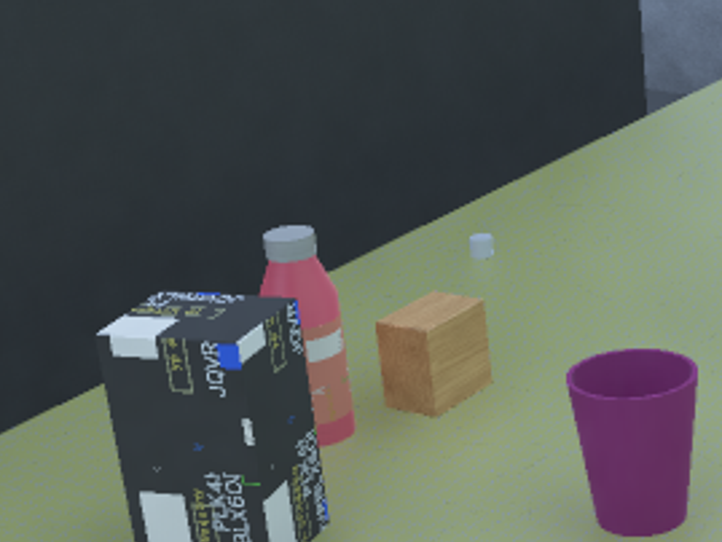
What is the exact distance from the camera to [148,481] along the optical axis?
3.262ft

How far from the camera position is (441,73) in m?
1.779

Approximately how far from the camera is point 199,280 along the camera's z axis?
155.9 cm

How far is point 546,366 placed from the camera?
1.218 meters
